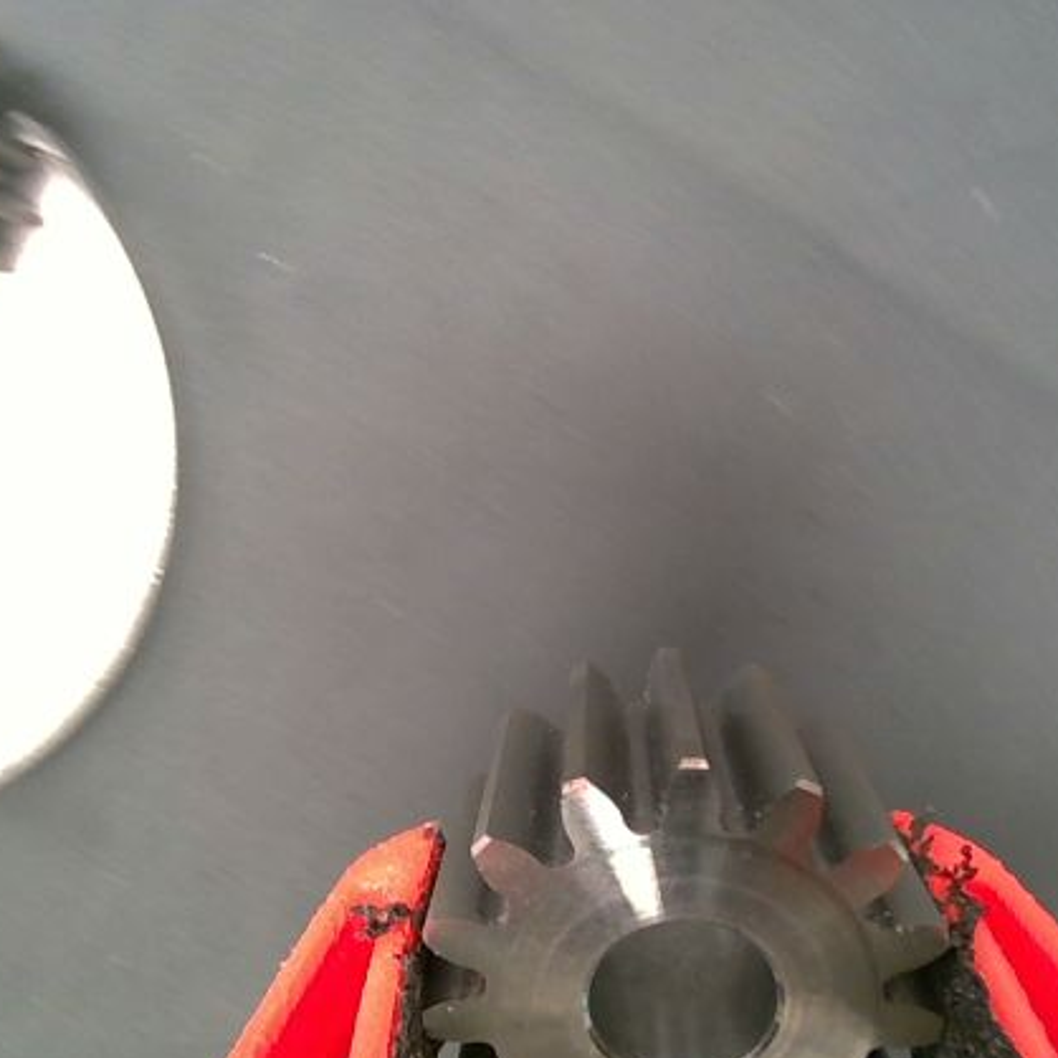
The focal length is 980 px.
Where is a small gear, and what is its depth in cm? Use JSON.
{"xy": [684, 930], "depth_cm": 7.9}
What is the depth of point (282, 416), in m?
0.163
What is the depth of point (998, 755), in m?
0.188
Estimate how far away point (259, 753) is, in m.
0.176
